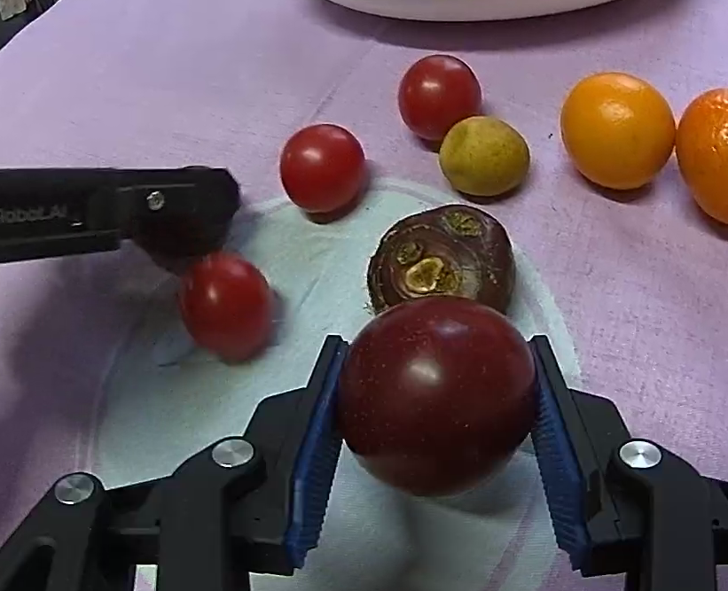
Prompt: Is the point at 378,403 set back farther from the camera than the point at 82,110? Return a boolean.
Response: false

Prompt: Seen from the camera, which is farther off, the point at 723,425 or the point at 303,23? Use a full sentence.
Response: Of the point at 723,425 and the point at 303,23, the more remote from the camera is the point at 303,23.

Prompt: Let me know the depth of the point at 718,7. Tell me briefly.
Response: The point at 718,7 is at a depth of 7.9 inches.

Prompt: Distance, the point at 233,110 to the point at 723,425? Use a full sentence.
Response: Between the point at 233,110 and the point at 723,425, the distance is 9.2 inches.

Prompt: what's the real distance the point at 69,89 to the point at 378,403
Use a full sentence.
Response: The distance of the point at 69,89 from the point at 378,403 is about 13.2 inches.

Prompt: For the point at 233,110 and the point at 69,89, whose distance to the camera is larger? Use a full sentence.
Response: Of the point at 233,110 and the point at 69,89, the one farther from the camera is the point at 69,89.

